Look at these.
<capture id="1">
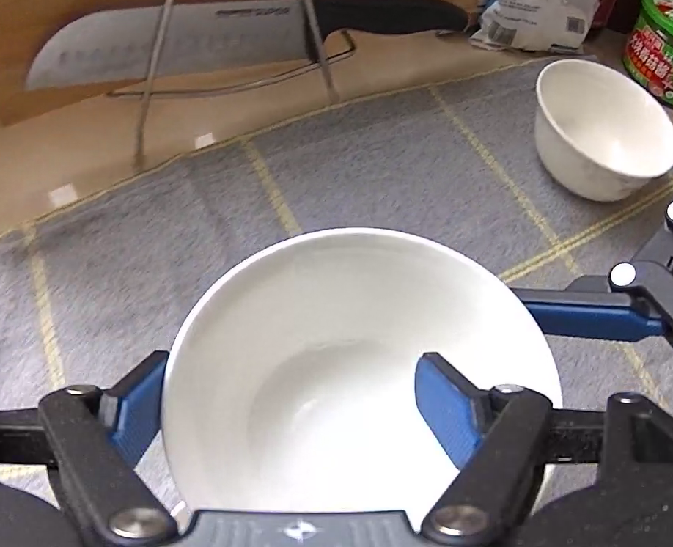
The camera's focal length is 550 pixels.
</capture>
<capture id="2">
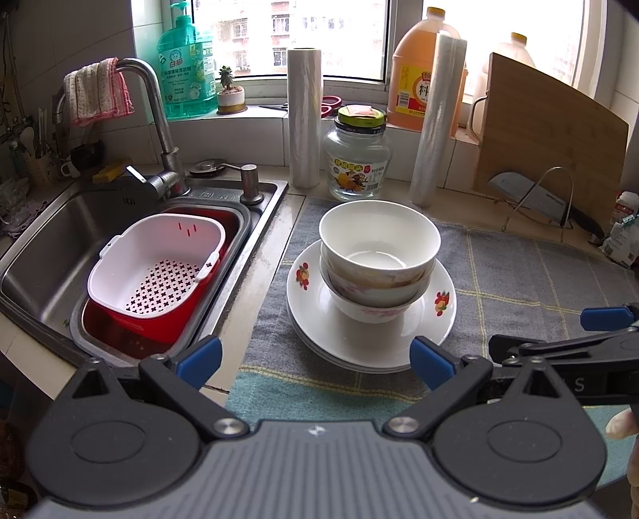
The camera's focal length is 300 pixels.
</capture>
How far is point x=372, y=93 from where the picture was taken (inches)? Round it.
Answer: 21 inches
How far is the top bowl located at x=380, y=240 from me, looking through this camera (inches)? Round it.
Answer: 12 inches
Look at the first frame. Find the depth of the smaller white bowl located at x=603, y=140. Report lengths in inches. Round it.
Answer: 15 inches
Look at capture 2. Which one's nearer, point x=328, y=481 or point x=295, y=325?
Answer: Point x=328, y=481
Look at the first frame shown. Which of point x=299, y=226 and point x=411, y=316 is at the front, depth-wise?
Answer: Point x=411, y=316
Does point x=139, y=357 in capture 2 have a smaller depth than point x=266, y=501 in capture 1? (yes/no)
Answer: No
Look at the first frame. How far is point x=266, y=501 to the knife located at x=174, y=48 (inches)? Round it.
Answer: 10 inches
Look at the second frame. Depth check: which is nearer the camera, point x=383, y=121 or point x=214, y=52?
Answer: Point x=383, y=121
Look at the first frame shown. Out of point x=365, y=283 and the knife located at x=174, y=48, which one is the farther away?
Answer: The knife located at x=174, y=48
